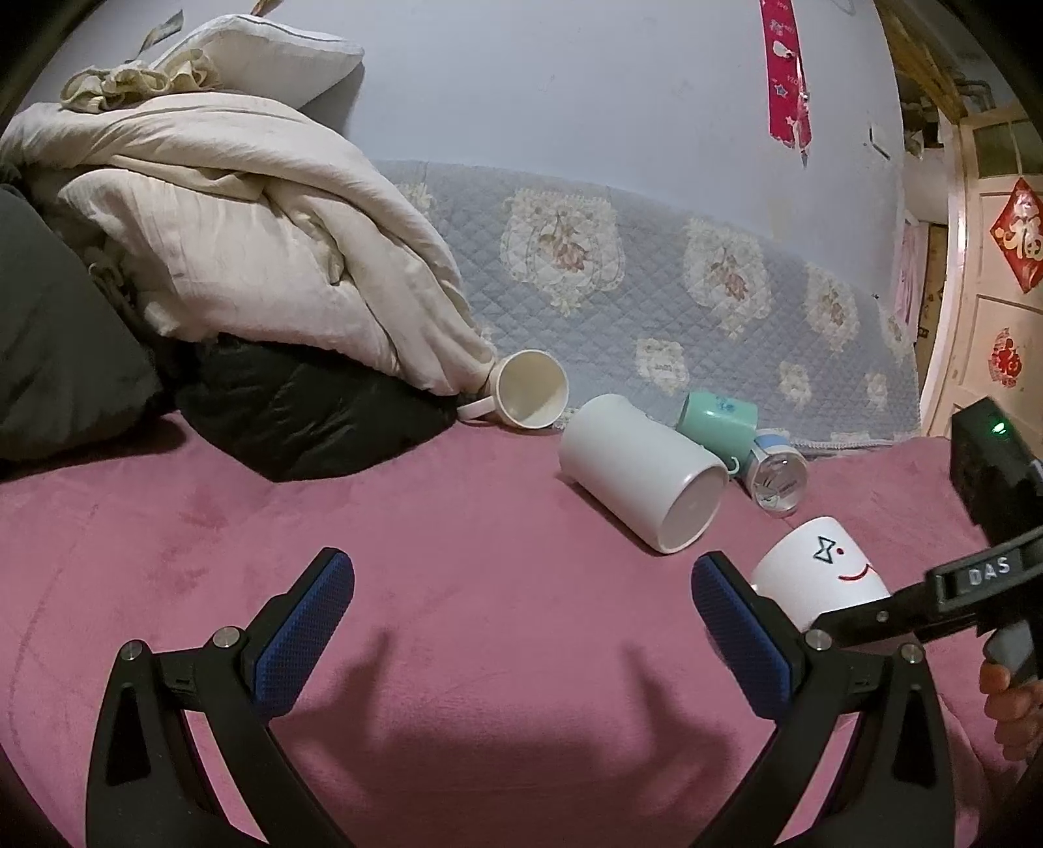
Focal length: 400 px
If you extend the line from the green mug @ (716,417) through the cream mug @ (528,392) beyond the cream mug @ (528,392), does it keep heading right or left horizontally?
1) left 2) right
1)

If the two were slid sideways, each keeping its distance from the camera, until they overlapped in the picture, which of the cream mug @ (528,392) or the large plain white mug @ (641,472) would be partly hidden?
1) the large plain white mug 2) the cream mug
2)

